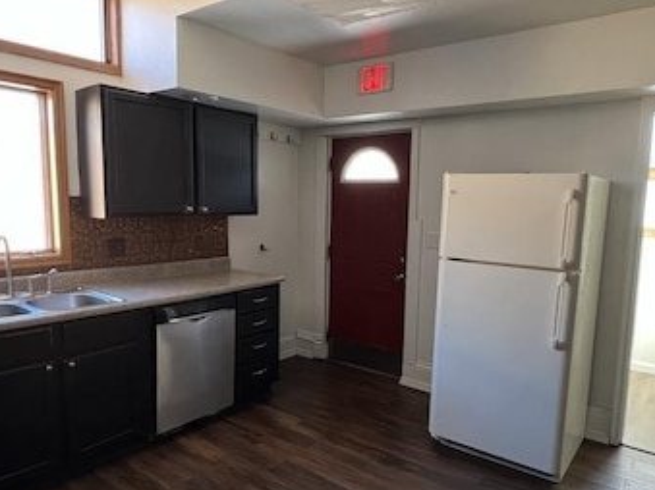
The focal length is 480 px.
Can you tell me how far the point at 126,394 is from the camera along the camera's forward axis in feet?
8.93

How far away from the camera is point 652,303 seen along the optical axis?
4.34 m

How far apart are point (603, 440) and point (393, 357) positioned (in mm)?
1641

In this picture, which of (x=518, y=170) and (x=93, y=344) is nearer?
(x=93, y=344)

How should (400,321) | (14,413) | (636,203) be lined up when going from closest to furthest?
(14,413)
(636,203)
(400,321)

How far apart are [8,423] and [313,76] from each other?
9.96ft

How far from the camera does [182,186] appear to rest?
3.24 m

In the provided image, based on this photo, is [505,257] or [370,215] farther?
[370,215]

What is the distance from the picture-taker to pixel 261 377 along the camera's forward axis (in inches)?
139

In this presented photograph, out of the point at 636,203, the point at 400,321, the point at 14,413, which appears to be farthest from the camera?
the point at 400,321

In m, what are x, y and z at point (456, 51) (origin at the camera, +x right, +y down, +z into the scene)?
(0.86, -1.29, 3.27)

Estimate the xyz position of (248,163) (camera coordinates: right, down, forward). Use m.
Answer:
(-0.60, -0.61, 3.67)

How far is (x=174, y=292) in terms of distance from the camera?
2.97m

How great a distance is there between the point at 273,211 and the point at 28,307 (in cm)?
216

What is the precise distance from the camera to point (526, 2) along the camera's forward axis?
2610 millimetres

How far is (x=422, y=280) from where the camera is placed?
387cm

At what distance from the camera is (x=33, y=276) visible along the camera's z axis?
2.86 meters

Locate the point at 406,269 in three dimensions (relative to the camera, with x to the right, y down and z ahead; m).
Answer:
(0.65, 0.20, 3.96)

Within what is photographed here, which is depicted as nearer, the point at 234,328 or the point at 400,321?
the point at 234,328

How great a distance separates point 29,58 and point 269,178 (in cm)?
195

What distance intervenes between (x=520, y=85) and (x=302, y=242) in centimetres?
235

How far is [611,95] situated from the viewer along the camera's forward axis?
2866 mm

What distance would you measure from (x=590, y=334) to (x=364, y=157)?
7.30ft
